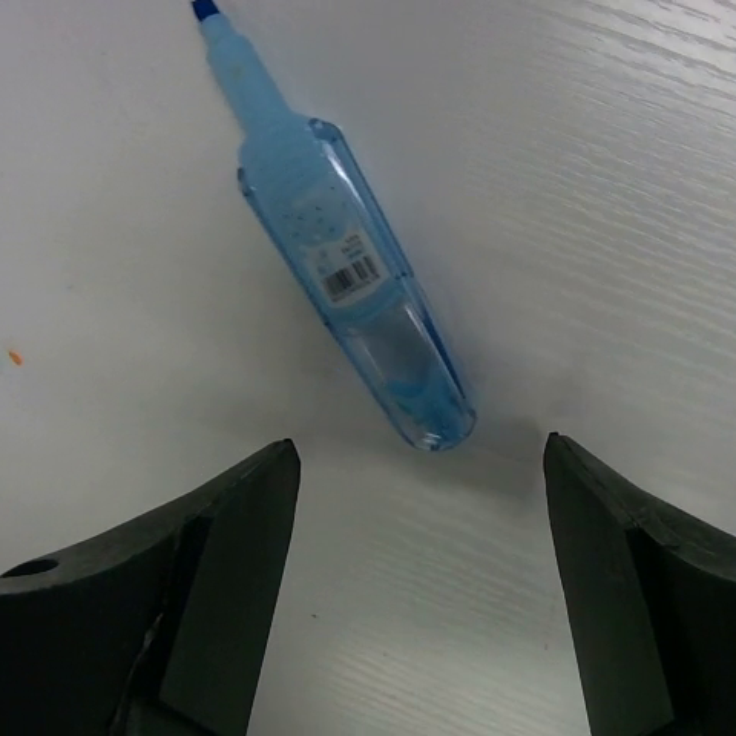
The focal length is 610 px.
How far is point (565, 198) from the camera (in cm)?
14.3
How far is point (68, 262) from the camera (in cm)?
16.2
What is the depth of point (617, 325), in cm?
15.1
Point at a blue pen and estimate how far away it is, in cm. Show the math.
Pixel: (301, 177)
Edge pixels: (278, 247), (373, 197)
Apparent span = √((373 - 278)² + (247 - 197)²) = 107 px
True span ≈ 2.6 cm
Distance from the camera = focal length · true span / apparent span = 610 · 2.6 / 107 = 14.8 cm
